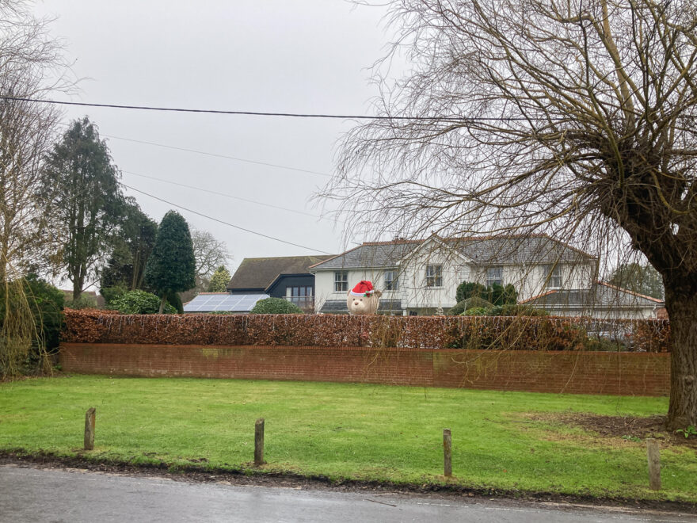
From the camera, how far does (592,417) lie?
13.1 m

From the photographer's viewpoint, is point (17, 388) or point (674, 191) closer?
point (674, 191)

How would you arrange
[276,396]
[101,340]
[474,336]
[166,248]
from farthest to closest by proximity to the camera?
[166,248] > [101,340] > [276,396] > [474,336]

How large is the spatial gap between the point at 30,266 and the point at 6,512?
1212 centimetres

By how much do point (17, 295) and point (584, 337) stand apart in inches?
519

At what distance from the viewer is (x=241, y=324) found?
21672 millimetres

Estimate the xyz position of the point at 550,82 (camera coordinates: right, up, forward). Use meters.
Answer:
(2.93, 2.59, 8.77)

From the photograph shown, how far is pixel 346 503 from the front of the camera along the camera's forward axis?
741cm

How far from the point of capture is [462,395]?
55.9ft

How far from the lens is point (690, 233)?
916 centimetres

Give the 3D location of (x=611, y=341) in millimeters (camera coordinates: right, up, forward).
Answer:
(6799, -2055, 15633)

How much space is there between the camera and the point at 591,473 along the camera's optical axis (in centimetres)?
867

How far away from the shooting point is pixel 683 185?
9.05 meters

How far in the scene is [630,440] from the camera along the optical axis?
1058 cm

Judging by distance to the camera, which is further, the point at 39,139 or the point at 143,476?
the point at 39,139

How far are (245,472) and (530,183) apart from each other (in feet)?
19.5

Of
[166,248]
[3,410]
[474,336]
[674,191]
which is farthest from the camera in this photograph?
[166,248]

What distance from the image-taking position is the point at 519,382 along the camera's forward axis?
1814 cm

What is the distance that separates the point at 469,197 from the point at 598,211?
208 cm

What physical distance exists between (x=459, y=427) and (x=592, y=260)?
4.66 m

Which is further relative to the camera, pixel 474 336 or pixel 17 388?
pixel 17 388

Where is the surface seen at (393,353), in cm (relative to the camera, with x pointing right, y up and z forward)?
(141, -290, 1903)

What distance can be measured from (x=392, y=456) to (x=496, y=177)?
15.1 feet
